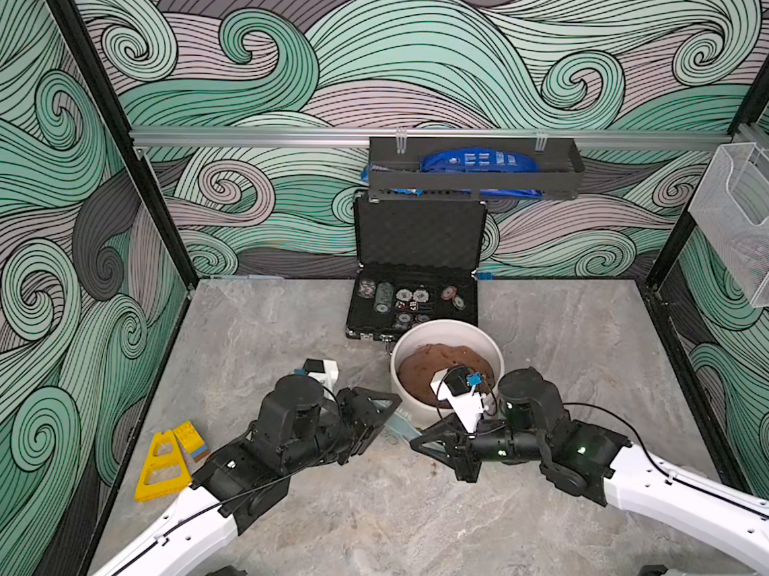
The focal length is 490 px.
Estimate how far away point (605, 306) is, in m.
1.184
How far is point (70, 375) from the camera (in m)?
0.826
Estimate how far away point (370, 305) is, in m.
1.147
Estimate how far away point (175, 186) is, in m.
1.073
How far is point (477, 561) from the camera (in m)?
0.815
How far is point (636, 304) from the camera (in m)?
1.193
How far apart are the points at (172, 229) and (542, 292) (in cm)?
89.7
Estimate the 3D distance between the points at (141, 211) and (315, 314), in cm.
43.5
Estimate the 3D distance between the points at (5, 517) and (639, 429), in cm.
107.2
